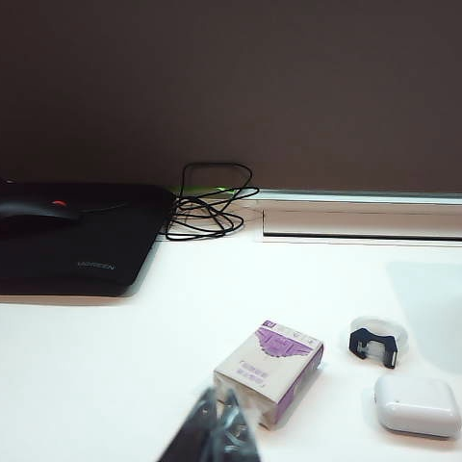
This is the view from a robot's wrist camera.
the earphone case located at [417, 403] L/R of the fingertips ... right
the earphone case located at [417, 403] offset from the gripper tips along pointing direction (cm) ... 14
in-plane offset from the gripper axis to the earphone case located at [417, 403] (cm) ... right by 11 and down by 17
